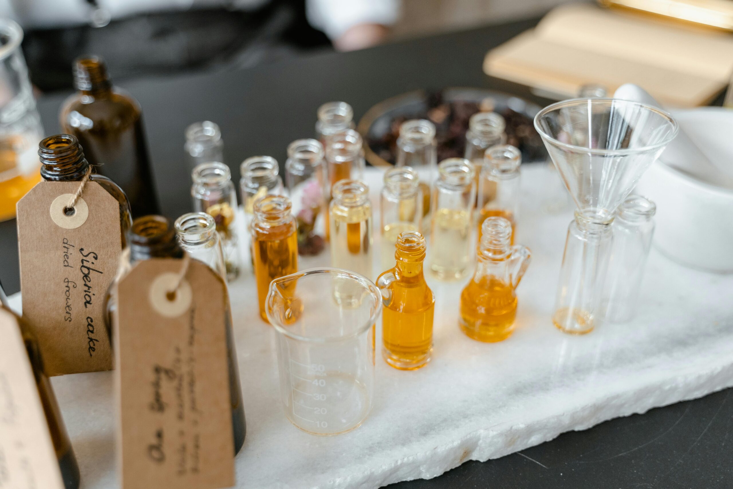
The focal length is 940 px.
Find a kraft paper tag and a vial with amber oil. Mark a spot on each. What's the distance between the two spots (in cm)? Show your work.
Kraft paper tag: pixel (69, 273), depth ≈ 37.2 cm
Vial with amber oil: pixel (407, 306), depth ≈ 39.7 cm
Offset across the image ≈ 13.6 cm
Depth offset = 39.7 − 37.2 = 2.5 cm
Distance = √(offset across the image² + depth offset²) = √(13.6² + 2.5²) = 13.8 cm
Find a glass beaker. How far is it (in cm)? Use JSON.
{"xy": [324, 348], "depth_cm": 38.6}
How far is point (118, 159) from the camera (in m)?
0.477
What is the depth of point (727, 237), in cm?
44.5
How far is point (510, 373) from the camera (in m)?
0.407
